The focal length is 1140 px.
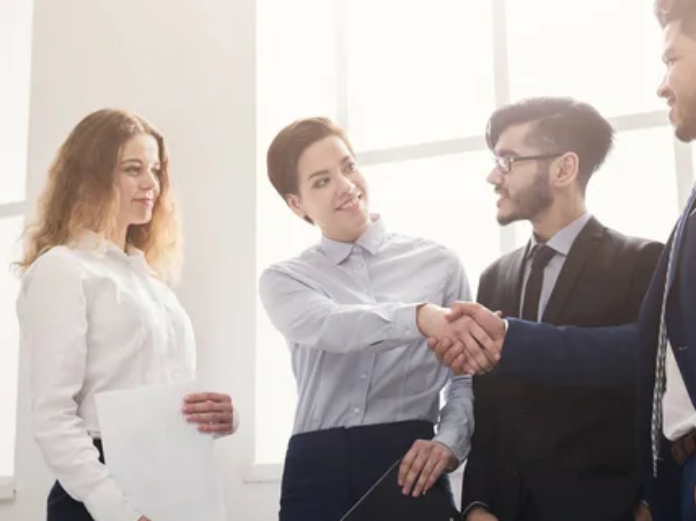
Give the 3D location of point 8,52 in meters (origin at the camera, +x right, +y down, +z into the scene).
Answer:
(-1.12, -0.69, 3.73)

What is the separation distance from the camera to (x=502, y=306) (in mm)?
2258

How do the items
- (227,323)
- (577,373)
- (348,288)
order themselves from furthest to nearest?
1. (227,323)
2. (348,288)
3. (577,373)

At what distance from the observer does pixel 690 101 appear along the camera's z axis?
1.79 m

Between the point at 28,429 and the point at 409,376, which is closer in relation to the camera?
the point at 409,376

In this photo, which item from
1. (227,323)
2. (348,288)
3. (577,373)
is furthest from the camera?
(227,323)

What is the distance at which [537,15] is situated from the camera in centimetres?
310

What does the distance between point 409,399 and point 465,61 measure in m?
1.28

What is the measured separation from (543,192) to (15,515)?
70.3 inches

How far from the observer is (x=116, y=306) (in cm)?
222

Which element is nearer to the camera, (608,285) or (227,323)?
(608,285)

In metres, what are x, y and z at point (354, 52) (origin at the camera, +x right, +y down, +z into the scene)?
(0.02, -0.60, 3.30)

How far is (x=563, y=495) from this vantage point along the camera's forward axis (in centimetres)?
198

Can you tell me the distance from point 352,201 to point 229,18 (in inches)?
38.0

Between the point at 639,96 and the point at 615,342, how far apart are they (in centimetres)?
116

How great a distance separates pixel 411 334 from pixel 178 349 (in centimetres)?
51

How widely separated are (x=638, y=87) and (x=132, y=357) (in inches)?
61.4

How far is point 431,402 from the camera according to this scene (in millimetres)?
2318

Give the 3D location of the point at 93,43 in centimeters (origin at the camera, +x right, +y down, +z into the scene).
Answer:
(-75, -64, 334)

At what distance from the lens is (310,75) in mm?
3286

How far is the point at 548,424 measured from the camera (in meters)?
2.06

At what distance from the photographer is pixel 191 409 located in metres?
2.19
